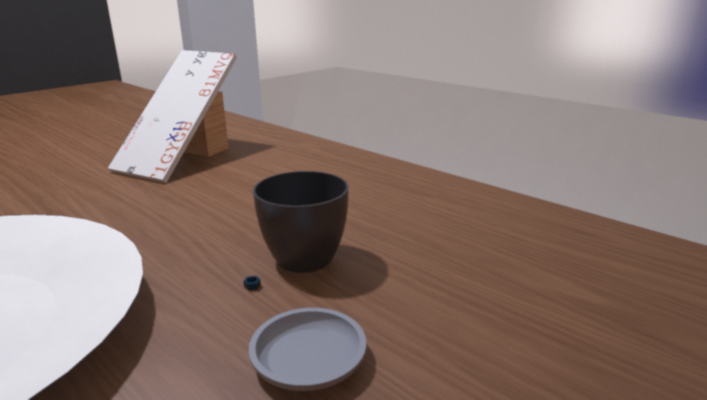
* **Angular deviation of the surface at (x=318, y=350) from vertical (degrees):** 90
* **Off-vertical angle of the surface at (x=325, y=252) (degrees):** 18
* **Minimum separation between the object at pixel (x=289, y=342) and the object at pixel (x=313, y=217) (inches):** 1.9
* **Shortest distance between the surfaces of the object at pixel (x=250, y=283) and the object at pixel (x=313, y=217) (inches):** 0.7
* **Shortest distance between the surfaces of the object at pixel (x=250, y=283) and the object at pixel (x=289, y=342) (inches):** 1.8
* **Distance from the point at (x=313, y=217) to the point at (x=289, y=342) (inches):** 3.1
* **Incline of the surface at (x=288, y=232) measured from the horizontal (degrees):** 83
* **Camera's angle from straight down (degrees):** 66
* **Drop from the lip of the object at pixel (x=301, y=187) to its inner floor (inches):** 1.9
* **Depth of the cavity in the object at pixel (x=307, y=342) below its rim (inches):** 0.3
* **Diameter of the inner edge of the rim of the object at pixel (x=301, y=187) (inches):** 2.4
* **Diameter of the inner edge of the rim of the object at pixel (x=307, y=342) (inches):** 2.1
